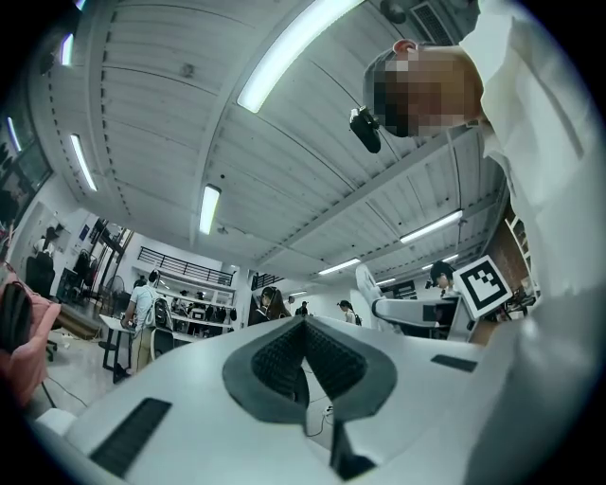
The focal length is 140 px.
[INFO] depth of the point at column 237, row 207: 234.1 centimetres.
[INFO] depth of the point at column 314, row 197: 216.3 centimetres.
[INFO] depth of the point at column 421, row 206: 215.3 centimetres.
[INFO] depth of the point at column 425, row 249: 357.3 centimetres.
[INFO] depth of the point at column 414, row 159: 135.2 centimetres.
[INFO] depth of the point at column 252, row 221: 266.4 centimetres.
